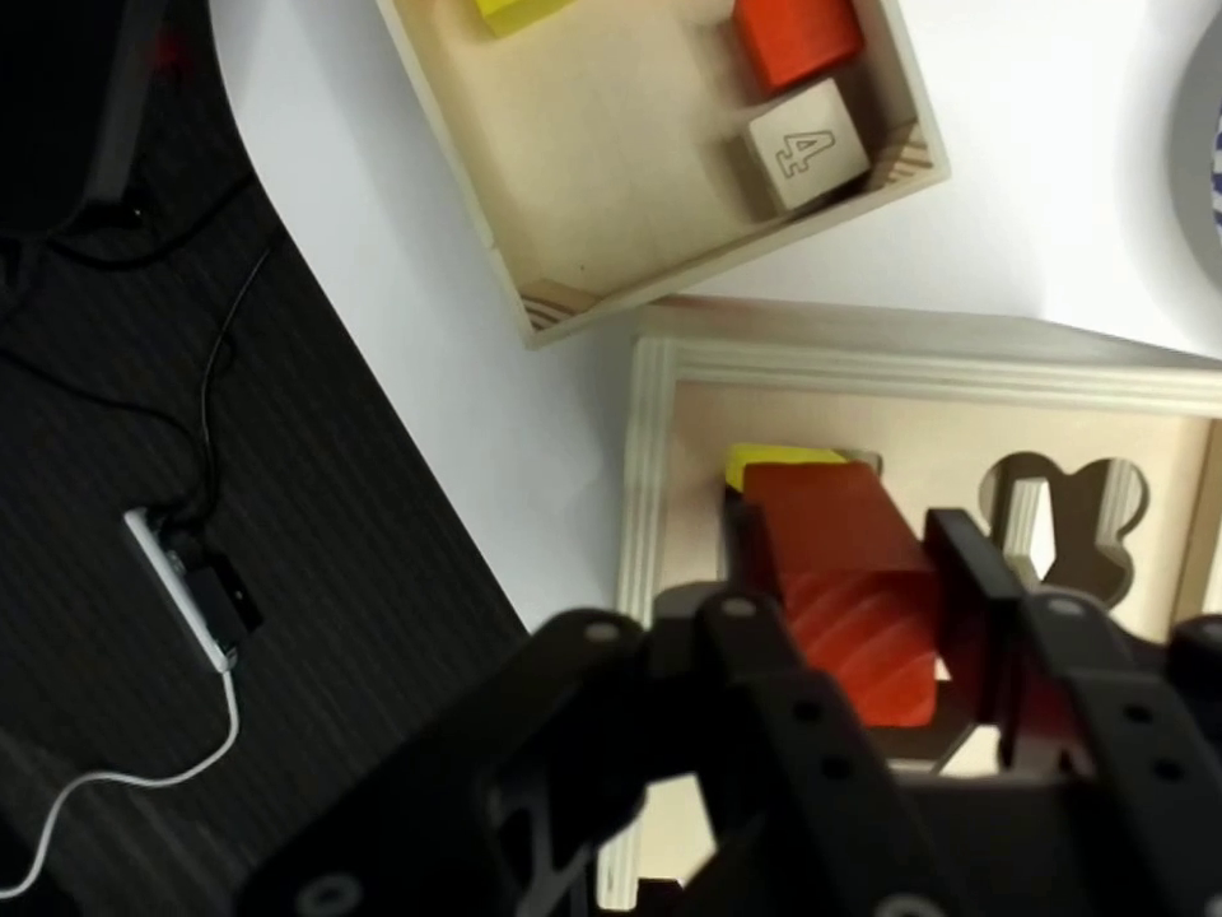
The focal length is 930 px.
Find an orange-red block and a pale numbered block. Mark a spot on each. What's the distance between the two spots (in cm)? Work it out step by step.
Orange-red block: at (831, 490), depth ~ 18.8 cm
Pale numbered block: at (807, 148), depth ~ 29.0 cm
Offset in the image plane ~ 10.4 cm
Depth offset = 29.0 - 18.8 = 10.2 cm
Total distance = sqrt(offset in the image plane**2 + depth offset**2) = sqrt(10.4**2 + 10.2**2) = 14.6 cm
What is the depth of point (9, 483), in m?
1.19
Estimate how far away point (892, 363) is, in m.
0.20
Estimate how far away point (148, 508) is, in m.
1.19
